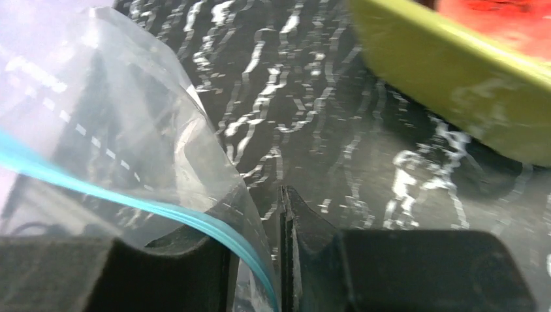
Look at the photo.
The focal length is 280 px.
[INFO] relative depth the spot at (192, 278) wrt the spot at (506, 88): -9 centimetres
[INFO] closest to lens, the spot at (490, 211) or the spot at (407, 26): The spot at (407, 26)
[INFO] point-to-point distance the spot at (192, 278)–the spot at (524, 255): 30 centimetres
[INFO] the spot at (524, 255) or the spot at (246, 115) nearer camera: The spot at (524, 255)
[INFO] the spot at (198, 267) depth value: 7 centimetres
